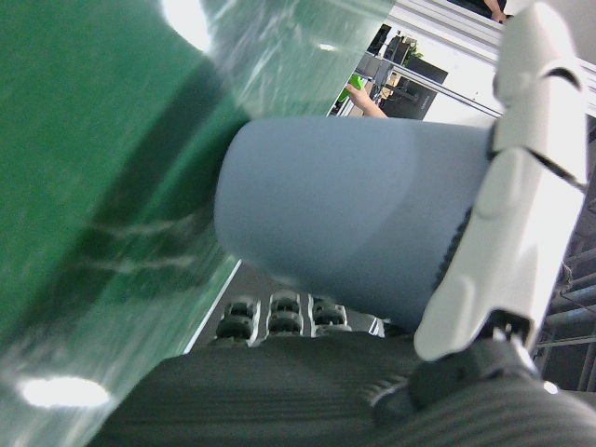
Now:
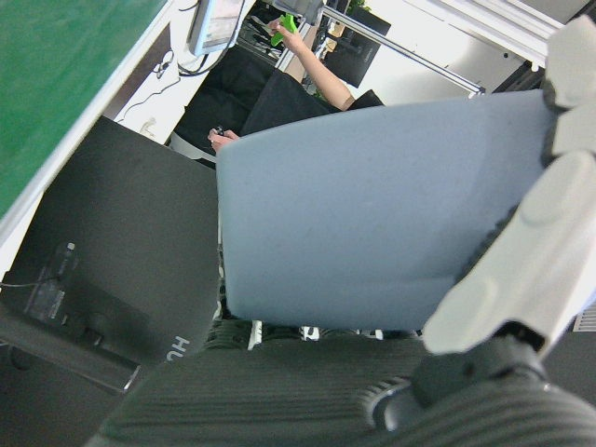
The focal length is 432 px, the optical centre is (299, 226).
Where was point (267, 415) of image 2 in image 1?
on the gripper
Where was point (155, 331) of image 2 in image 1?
hidden
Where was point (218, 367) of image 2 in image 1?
on the gripper
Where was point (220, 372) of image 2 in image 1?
on the gripper
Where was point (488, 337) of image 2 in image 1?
on the gripper
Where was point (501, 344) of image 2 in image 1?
on the gripper
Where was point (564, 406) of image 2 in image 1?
on the gripper
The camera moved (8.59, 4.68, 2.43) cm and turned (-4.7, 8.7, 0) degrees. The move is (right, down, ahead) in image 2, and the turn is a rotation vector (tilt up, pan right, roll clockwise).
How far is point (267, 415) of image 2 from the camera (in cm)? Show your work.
In image 1: it moves with the camera, so can't triangulate
Depth ≈ 7.4 cm
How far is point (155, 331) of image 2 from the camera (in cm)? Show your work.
In image 1: hidden, so can't triangulate
Depth ≈ 59.3 cm
